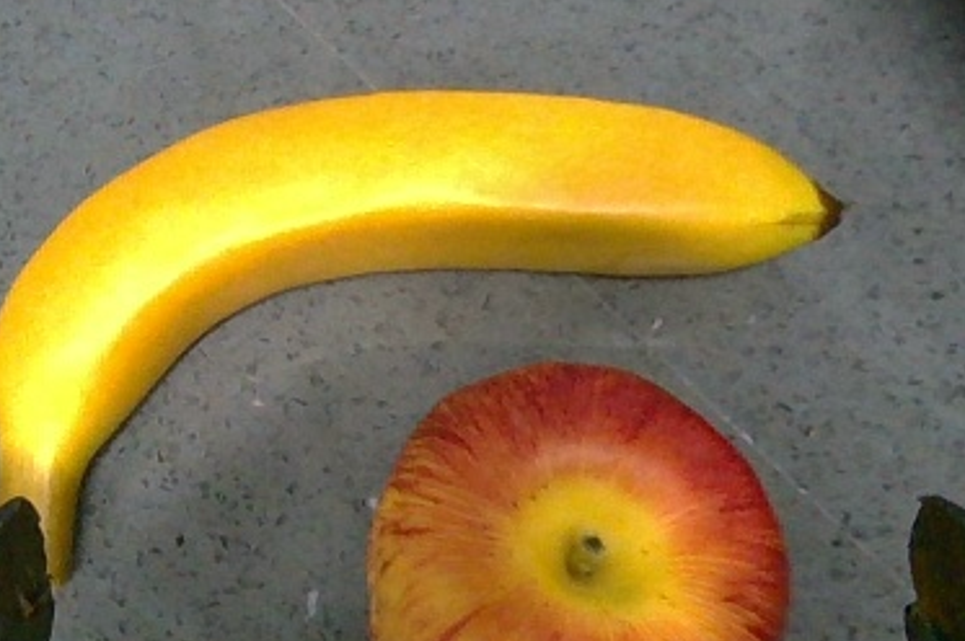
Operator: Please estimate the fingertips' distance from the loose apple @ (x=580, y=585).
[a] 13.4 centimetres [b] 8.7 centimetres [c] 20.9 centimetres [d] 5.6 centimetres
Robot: [d] 5.6 centimetres
